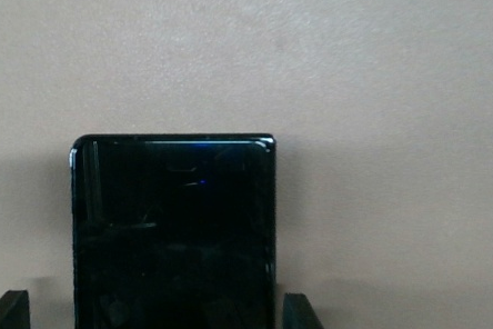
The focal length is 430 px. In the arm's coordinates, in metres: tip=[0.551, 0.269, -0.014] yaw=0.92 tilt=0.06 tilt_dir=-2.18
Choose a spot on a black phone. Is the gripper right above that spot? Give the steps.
Black phone: pixel (174, 209)
Where the gripper would land: (157, 302)
Offset right in the image ≈ 0.009 m
Offset up in the image ≈ 0.041 m
Image right, in the arm's axes = (cos(yaw), sin(yaw)) = (cos(0.92), sin(0.92)) = (0.606, 0.796)
Image up, in the arm's axes = (-sin(yaw), cos(yaw)) = (-0.796, 0.606)
Move = offset right · image right + offset up · image up = 0.009 · (0.606, 0.796) + 0.041 · (-0.796, 0.606) = (-0.027, 0.032) m
New position = tip + move = (0.551, 0.269) + (-0.027, 0.032) = (0.524, 0.301) m
Length of the move = √((-0.027)² + 0.032²) = 0.042 m
Lined up (within 0.02 m)? 0.042 ≥ 0.02, so no
